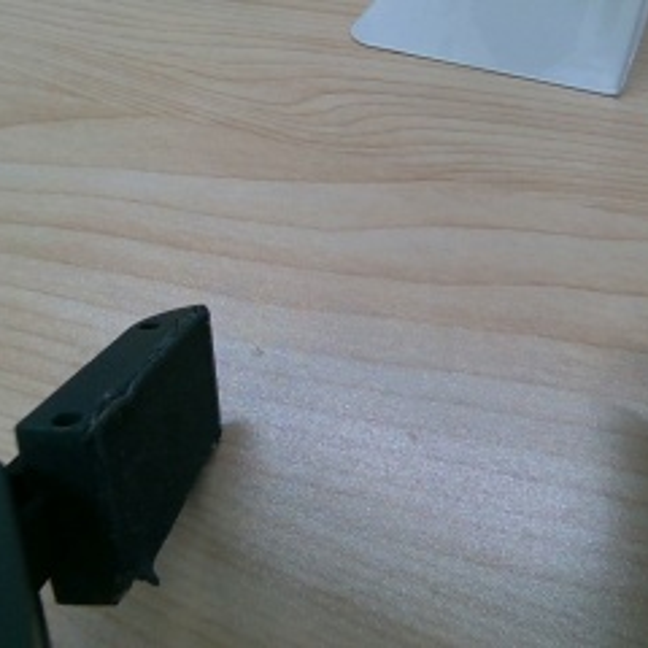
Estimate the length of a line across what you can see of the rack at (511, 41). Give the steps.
True size: about 7.6 cm
Edges: (384, 48), (635, 48)
Size in the image = 635 - 384 = 251 px
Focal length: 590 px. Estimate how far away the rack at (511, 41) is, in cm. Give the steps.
Depth = focal length * true size / size in the image = 590 * 7.6 / 251 = 17.9 cm
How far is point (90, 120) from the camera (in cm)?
15.4
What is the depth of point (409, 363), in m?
0.109
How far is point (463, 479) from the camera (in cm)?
9.6
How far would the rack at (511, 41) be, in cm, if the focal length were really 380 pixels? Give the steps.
Depth = focal length * true size / size in the image = 380 * 7.6 / 251 = 11.5 cm
